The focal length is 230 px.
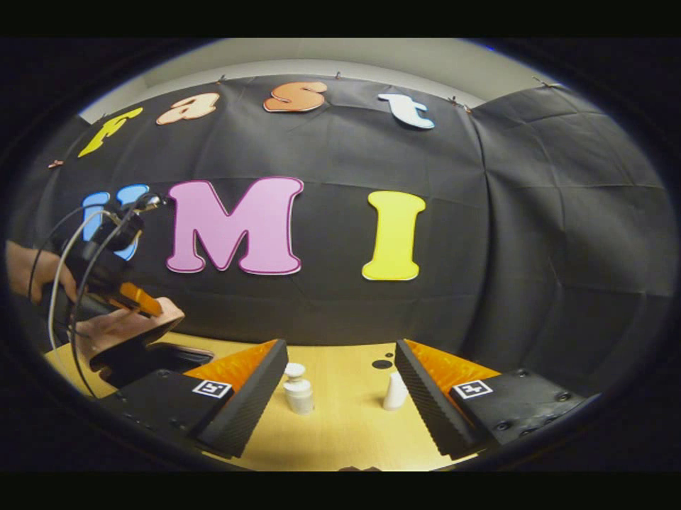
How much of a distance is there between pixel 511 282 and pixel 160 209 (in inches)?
44.60

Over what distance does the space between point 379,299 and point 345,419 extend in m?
0.39

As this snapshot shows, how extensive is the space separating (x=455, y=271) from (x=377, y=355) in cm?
39.2

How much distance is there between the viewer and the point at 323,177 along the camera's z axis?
56.5 cm

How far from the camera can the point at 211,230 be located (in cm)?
51.7

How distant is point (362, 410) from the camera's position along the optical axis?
0.37 metres

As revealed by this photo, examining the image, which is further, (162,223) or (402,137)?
(402,137)

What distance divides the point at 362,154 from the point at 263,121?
317 millimetres

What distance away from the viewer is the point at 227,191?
1.708ft

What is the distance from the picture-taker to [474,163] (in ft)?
2.20

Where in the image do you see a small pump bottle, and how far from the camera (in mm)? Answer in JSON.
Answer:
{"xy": [298, 389], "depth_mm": 307}

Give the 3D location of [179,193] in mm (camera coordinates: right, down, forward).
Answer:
(-445, -197, 490)

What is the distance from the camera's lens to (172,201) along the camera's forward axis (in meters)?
0.49

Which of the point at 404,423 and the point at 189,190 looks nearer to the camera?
the point at 404,423

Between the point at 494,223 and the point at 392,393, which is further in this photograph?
the point at 494,223

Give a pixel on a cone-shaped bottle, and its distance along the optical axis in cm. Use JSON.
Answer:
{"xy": [394, 392], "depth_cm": 33.7}

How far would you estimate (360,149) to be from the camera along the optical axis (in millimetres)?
583

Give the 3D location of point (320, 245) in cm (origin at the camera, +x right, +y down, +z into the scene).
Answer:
(-5.2, -2.8, 57.6)

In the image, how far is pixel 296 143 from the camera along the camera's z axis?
21.65 inches

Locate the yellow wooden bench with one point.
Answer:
(345, 432)
